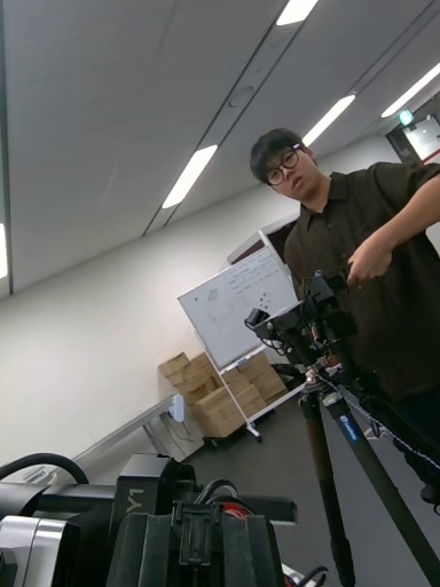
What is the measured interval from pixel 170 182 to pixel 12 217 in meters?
1.624

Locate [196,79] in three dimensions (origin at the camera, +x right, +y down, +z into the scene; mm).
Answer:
(-168, -1521, 3238)

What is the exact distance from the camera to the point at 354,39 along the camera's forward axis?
3.921 m

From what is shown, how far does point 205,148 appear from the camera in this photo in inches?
169.55

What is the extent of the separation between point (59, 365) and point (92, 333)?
502mm

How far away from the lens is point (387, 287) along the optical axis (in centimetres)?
124.4

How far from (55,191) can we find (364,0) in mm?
2769

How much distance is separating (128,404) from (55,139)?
2899 mm

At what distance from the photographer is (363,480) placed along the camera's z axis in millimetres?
2730

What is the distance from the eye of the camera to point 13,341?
471.4 centimetres

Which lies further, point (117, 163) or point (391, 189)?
point (117, 163)

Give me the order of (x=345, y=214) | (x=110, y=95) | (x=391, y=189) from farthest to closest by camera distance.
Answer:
(x=110, y=95) → (x=345, y=214) → (x=391, y=189)

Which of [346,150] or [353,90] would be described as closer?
[353,90]

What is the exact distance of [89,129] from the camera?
3.085 m

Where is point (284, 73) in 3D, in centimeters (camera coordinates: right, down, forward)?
(53.9, -183.8, 383.8)

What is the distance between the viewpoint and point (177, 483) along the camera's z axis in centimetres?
22.9

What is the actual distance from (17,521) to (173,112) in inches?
142.90

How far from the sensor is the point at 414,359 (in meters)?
1.210

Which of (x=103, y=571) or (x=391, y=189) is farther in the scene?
(x=391, y=189)

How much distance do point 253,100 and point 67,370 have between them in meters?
3.268

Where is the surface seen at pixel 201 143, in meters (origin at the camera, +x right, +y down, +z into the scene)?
(-0.177, -1.383, 4.201)

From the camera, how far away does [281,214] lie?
640.1 centimetres

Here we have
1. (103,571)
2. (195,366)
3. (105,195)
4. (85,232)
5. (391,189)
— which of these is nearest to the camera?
(103,571)
